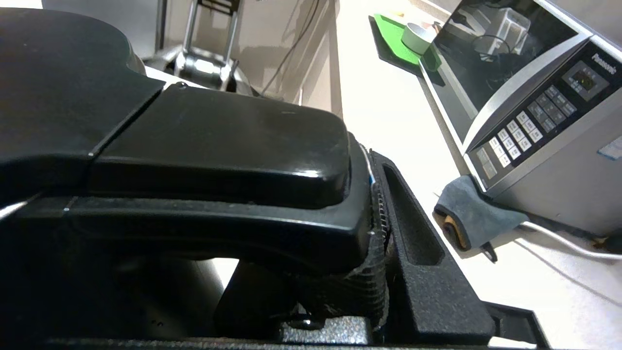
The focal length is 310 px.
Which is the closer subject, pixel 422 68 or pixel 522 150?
pixel 522 150

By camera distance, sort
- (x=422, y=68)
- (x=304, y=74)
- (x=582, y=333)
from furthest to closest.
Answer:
1. (x=304, y=74)
2. (x=422, y=68)
3. (x=582, y=333)

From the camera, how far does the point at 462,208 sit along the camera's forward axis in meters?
0.474

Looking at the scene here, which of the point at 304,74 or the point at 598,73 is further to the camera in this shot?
the point at 304,74

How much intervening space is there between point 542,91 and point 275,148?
556 mm

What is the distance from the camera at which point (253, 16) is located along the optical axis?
1.384 metres

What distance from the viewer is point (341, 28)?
850mm

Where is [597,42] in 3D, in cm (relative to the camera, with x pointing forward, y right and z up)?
(41.8, 38.4, 18.4)

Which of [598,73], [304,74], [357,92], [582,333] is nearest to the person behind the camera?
[598,73]

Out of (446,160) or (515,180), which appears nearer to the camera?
(515,180)

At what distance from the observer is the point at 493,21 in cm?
60.7

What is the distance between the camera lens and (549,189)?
519mm

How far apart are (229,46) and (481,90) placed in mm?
895

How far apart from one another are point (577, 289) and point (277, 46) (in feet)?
4.622

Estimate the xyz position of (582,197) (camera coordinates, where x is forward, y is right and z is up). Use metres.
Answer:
(0.538, 0.467, -0.033)

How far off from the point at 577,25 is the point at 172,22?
1561 mm

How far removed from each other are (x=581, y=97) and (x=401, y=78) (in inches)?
16.24

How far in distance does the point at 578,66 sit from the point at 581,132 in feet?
0.307

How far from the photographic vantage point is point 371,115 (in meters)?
0.611

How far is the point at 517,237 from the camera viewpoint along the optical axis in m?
0.543

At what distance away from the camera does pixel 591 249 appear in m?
0.630

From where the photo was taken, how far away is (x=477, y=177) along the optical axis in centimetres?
55.0

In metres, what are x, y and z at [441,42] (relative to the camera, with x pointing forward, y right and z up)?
(0.759, 0.312, 0.333)
